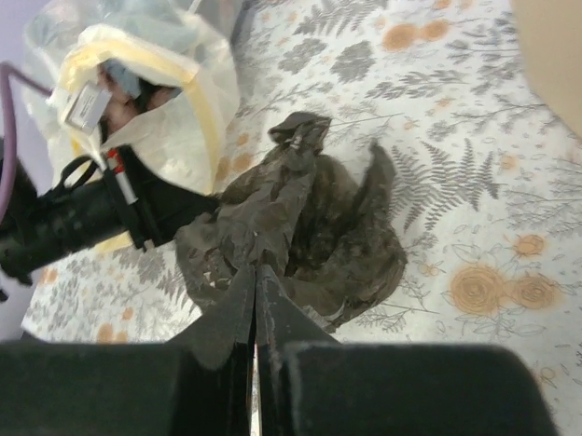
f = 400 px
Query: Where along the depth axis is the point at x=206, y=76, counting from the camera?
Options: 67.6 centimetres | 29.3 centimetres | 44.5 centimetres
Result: 44.5 centimetres
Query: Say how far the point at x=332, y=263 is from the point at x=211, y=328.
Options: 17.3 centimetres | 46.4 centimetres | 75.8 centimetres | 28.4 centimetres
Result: 28.4 centimetres
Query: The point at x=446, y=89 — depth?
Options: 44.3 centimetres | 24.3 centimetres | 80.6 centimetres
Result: 44.3 centimetres
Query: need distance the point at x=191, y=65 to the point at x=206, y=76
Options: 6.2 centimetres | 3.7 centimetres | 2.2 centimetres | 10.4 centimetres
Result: 2.2 centimetres
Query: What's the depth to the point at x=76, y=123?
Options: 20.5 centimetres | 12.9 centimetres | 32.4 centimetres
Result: 32.4 centimetres
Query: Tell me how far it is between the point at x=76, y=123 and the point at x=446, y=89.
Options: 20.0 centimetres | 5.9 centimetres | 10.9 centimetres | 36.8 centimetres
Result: 36.8 centimetres
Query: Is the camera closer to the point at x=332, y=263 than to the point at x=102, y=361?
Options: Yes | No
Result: No
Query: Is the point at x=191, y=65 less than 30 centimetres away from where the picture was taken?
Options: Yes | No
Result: No
